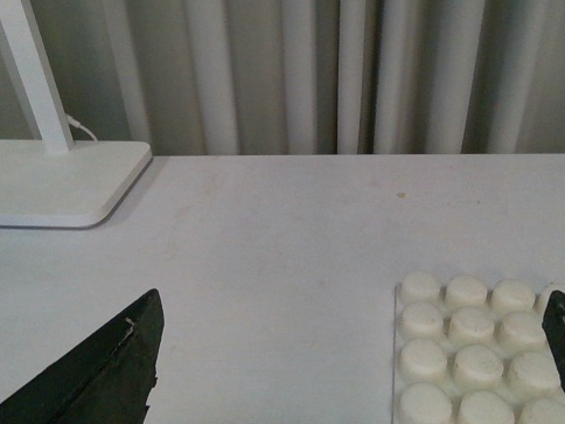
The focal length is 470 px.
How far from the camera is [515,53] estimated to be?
1.623 feet

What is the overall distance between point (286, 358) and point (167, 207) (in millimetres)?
218

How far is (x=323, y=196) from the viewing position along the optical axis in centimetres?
46.3

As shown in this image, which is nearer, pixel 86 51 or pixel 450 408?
pixel 450 408

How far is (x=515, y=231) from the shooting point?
0.400 metres

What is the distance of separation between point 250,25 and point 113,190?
0.784 ft

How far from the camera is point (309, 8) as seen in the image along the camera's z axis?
0.483m

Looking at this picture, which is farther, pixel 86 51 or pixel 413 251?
pixel 86 51

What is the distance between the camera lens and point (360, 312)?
0.331 m

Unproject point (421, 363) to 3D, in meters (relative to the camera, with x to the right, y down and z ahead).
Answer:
(0.084, 0.092, 0.279)

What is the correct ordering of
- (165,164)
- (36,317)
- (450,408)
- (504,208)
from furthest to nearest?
(165,164)
(504,208)
(36,317)
(450,408)

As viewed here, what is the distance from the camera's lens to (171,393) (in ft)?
0.935

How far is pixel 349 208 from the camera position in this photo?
44.2 cm

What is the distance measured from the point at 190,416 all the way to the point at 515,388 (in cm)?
19.0

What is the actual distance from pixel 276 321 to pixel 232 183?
0.201 meters

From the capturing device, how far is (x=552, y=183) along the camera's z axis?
1.514 feet

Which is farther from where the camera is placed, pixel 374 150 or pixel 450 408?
pixel 374 150

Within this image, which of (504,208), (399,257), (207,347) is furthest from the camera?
(504,208)

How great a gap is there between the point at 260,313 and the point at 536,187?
12.43 inches

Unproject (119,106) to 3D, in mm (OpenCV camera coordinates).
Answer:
(-203, -132, 586)

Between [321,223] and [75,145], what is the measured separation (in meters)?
0.312

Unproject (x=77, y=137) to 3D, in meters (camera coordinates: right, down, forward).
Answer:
(-0.262, -0.096, 0.603)

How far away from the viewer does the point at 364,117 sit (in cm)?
55.7
